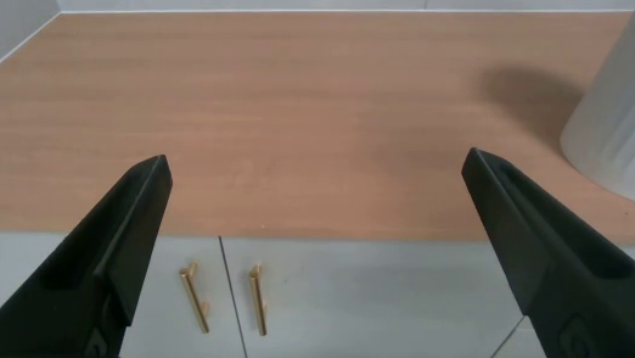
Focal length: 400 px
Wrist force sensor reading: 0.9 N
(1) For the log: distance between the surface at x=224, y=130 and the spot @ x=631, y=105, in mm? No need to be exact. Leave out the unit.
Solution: 462
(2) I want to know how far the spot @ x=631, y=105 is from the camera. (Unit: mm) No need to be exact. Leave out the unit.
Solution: 430
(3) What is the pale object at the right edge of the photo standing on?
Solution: the wooden worktop
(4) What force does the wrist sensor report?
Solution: 0.9 N
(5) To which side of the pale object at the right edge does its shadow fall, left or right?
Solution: to the left
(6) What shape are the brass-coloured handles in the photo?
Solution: They are straight, slim bars.
